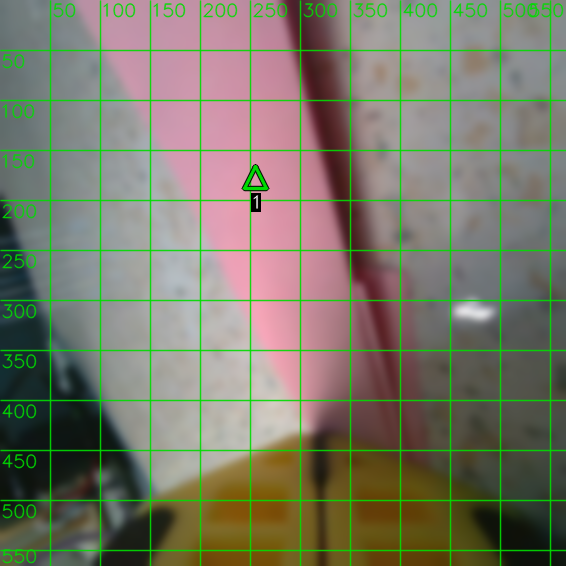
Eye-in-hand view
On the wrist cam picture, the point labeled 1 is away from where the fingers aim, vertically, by 53 mm up.
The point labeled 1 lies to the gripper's left.
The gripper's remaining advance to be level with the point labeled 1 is 16 mm.
